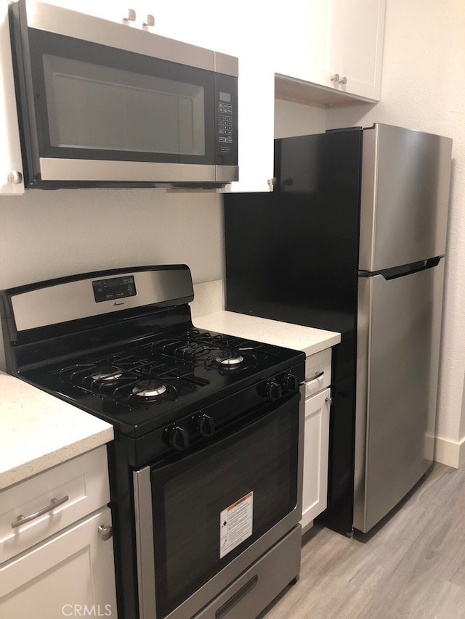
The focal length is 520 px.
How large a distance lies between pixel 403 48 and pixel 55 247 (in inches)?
71.8

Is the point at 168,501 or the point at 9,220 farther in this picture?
the point at 9,220

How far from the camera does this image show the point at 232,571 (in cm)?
155

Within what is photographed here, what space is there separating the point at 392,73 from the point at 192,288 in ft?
4.68

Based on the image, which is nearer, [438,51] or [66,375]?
[66,375]

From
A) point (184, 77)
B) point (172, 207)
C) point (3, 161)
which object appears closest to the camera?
point (3, 161)

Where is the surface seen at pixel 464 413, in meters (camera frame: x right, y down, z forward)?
(1.16, 0.52, 2.62)

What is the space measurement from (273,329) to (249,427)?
62 cm

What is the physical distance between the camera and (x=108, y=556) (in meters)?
1.31

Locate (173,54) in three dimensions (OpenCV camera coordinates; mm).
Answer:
(-165, -712, 1459)

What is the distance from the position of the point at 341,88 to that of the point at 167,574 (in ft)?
6.33

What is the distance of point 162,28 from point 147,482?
121cm

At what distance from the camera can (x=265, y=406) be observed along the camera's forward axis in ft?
5.24

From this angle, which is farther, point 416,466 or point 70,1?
point 416,466

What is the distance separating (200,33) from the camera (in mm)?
1574

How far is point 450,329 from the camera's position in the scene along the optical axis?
2.51 m

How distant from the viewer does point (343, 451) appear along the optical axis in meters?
2.06

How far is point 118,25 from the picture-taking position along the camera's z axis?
52.4 inches

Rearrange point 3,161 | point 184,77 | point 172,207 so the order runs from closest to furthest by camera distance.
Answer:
point 3,161 → point 184,77 → point 172,207

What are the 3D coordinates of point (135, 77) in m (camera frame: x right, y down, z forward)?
(-0.26, -0.62, 1.39)

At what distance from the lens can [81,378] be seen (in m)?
1.51

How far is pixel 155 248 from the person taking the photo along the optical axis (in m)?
2.04

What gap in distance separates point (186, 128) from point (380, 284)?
0.88 m
